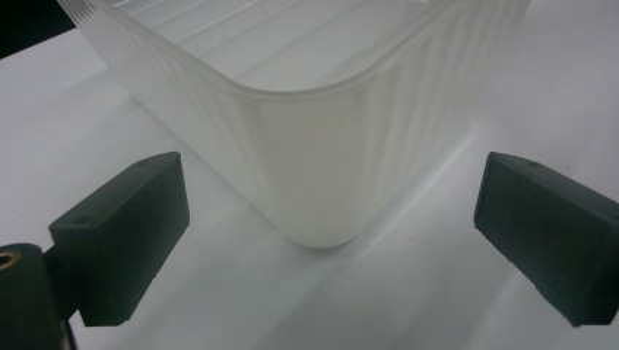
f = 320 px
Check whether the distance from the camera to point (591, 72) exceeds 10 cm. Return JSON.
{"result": true}
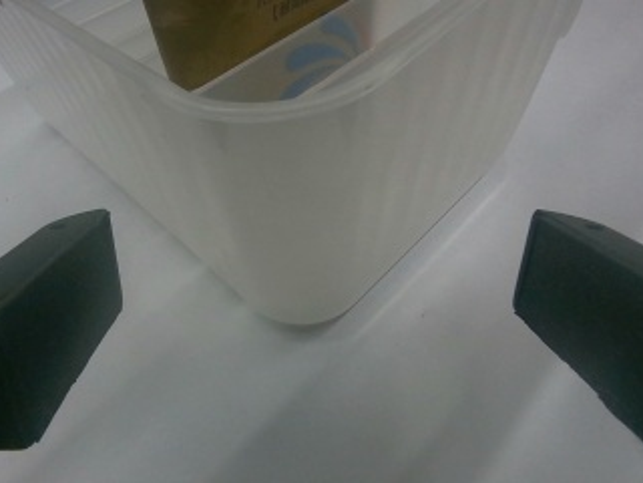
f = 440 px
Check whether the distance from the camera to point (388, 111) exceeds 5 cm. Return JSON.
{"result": true}
